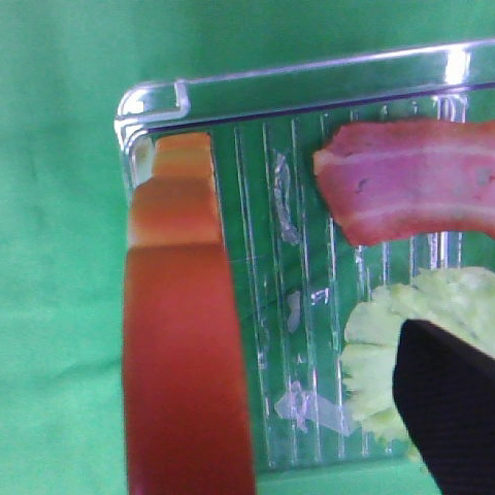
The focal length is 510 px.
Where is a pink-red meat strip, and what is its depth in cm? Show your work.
Position in the image: (398, 179)
Edge pixels: (418, 119), (418, 232)
Size in pixels = 232 − 119 = 113 px
Real size ≈ 4.4 cm
Distance = focal length × real size / size in pixels = 510 × 4.4 / 113 = 19.9 cm
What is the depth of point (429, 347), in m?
0.106
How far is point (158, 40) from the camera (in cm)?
18.6
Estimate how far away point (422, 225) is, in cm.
20.2
